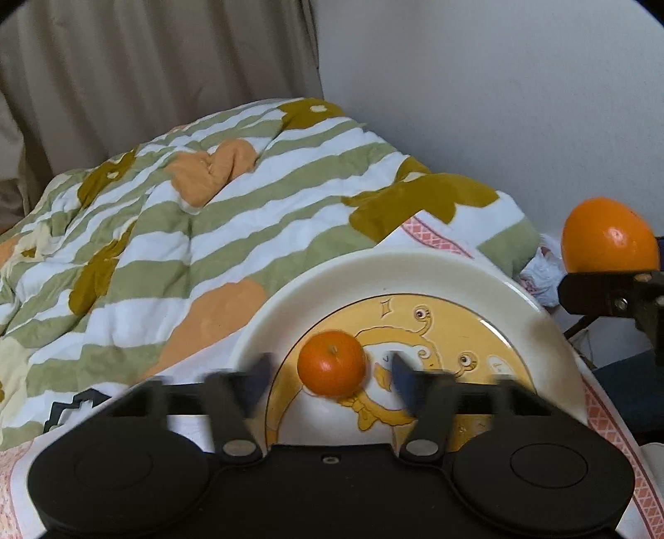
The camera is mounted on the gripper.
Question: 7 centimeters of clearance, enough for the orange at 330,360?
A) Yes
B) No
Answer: A) Yes

